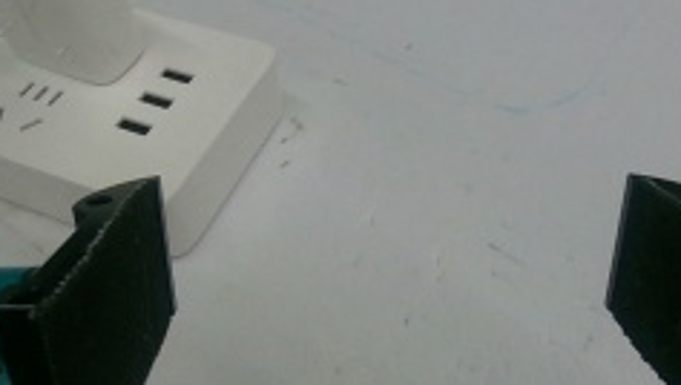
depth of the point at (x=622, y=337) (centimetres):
19.4
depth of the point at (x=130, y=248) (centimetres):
9.4
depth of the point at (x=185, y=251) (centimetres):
21.3
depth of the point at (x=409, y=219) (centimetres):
22.5
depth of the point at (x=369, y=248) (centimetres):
21.7
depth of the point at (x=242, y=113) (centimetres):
22.5
